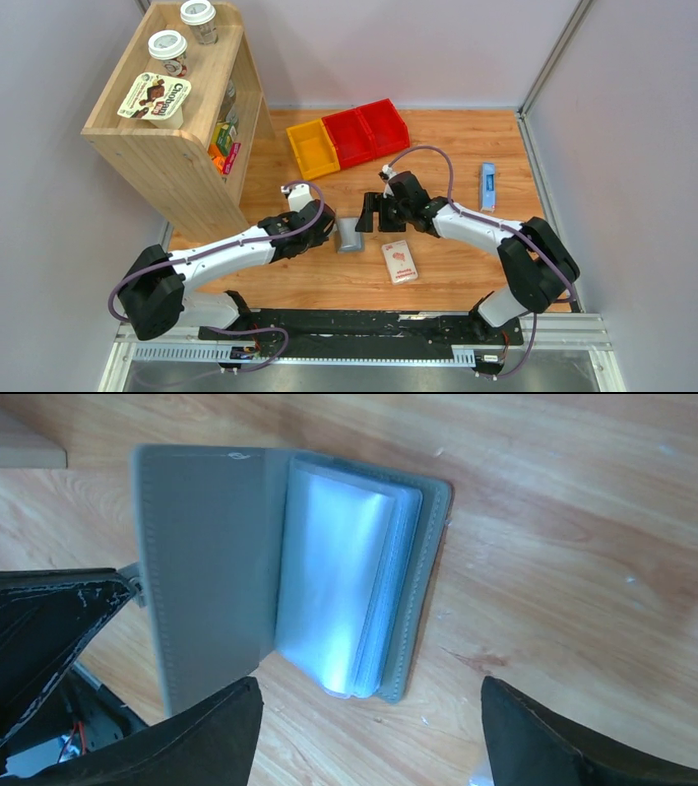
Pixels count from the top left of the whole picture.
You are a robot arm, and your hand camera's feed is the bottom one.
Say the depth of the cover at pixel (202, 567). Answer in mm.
168 mm
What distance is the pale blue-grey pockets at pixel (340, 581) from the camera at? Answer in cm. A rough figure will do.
19 cm
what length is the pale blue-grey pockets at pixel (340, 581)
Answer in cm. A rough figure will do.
10 cm
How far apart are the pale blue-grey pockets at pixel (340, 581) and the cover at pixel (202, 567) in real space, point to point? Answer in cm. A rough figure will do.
6 cm
